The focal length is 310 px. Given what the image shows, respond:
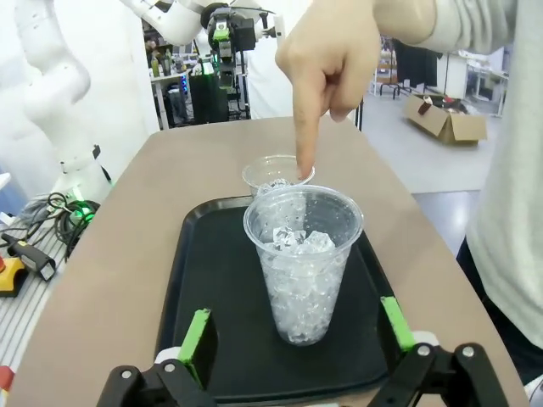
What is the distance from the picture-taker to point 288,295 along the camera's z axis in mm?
236

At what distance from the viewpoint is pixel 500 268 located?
1.064ft

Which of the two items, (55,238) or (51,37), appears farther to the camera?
(55,238)

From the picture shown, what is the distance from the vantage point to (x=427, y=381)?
3.26 inches

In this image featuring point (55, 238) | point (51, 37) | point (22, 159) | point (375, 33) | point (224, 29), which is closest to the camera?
point (375, 33)

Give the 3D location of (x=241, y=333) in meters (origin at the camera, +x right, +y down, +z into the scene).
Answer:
(-0.025, 0.125, 0.304)

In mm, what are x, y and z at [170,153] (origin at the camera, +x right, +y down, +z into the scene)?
(-232, -149, 729)

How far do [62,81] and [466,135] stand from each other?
349.4cm

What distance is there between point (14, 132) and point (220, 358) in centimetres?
237.8

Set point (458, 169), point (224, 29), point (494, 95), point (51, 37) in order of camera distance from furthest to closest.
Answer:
point (494, 95)
point (458, 169)
point (51, 37)
point (224, 29)

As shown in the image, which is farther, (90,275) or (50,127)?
(50,127)

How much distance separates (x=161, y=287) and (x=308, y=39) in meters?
0.32

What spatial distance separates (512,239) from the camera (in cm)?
29.4

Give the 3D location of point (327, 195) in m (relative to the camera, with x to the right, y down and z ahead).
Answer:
(0.050, -0.014, 0.241)

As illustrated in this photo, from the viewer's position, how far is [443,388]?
82 millimetres

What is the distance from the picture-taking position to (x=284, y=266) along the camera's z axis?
0.21 meters

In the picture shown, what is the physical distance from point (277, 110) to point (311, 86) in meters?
2.34

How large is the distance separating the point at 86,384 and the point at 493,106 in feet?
19.27

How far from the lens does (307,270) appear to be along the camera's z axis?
21.1 centimetres

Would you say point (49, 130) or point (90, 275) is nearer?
point (90, 275)

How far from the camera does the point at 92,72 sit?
1.55m

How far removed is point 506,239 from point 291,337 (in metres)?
0.30

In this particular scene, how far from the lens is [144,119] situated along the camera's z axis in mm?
1804
